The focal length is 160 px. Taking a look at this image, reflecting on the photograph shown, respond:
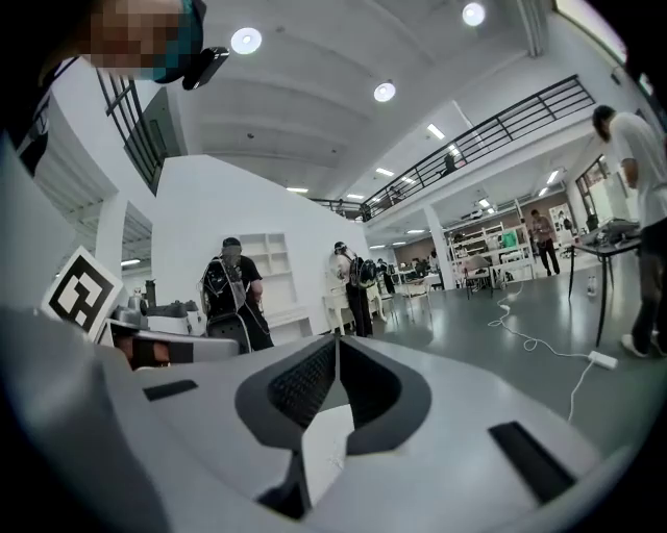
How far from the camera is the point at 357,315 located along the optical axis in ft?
8.309

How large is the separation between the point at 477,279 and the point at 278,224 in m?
4.588

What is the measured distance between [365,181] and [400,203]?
4.213 m

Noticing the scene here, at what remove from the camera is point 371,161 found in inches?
229.99

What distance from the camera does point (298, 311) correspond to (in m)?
2.079

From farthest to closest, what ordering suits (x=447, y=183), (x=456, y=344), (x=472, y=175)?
(x=447, y=183) → (x=472, y=175) → (x=456, y=344)

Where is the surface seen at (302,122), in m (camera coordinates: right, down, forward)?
(-1.224, -5.044, 4.571)

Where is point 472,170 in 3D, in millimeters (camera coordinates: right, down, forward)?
(3274, -2186, 2766)

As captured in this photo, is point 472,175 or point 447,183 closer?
point 472,175

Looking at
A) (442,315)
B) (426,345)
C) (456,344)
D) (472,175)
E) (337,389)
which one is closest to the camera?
(337,389)

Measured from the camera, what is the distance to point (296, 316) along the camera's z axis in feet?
6.687

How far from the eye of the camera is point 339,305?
103.96 inches

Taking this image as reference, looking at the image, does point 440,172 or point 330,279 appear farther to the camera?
point 440,172

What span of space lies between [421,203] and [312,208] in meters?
3.287

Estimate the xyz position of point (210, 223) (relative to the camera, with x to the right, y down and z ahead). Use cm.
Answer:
(-203.2, -60.5, 210.3)

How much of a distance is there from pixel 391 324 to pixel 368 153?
21.016 ft

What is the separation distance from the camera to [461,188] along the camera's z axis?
319.3 centimetres

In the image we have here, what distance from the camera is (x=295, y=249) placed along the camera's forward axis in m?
2.771

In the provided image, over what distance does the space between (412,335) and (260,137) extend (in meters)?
7.551

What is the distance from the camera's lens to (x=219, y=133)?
389.1 centimetres

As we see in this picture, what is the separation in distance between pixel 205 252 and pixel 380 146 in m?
6.531

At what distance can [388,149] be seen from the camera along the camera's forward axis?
5.042m

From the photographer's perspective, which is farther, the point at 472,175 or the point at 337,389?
the point at 472,175
